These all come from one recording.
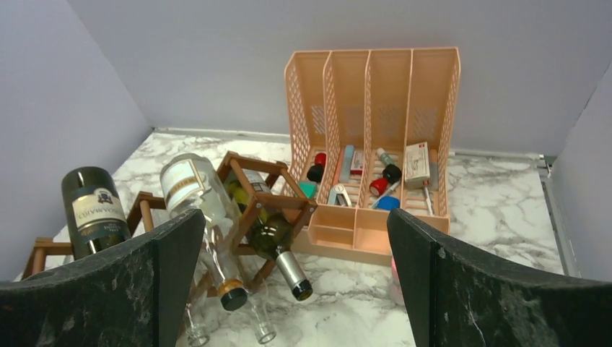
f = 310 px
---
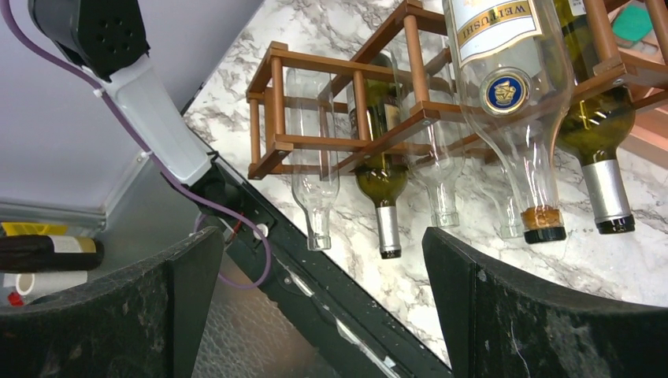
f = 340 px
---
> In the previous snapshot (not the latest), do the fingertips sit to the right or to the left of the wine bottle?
Right
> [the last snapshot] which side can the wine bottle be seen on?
Right
